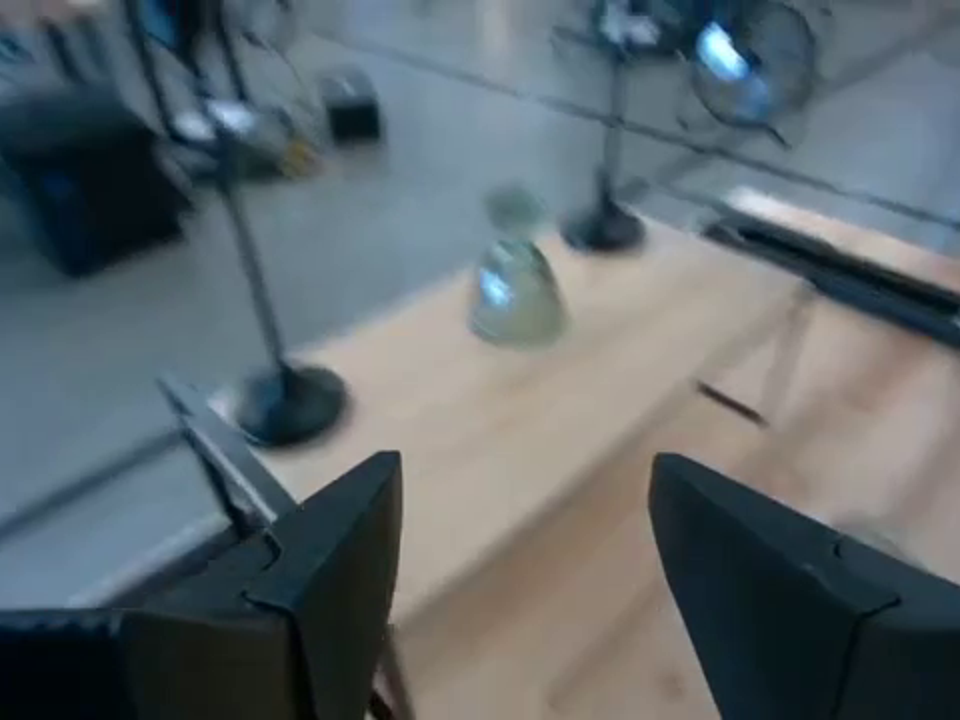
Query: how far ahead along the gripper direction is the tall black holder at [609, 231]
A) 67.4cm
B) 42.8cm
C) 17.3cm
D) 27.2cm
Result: B)
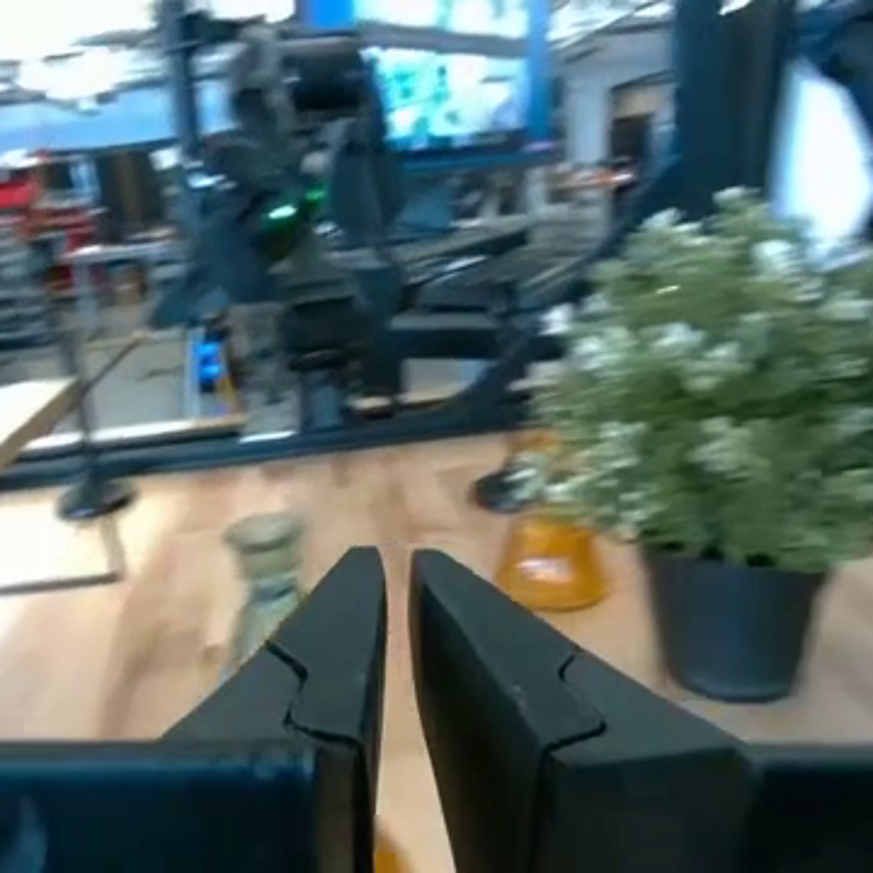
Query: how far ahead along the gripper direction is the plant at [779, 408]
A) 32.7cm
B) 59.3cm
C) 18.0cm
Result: C)
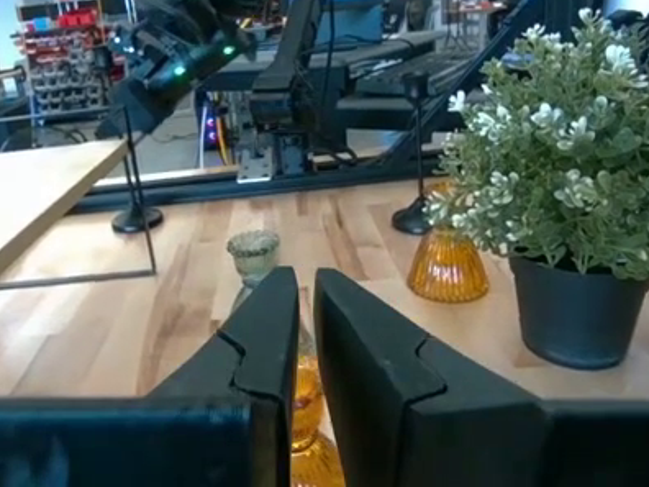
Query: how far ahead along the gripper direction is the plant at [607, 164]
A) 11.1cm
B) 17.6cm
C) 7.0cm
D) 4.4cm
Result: B)
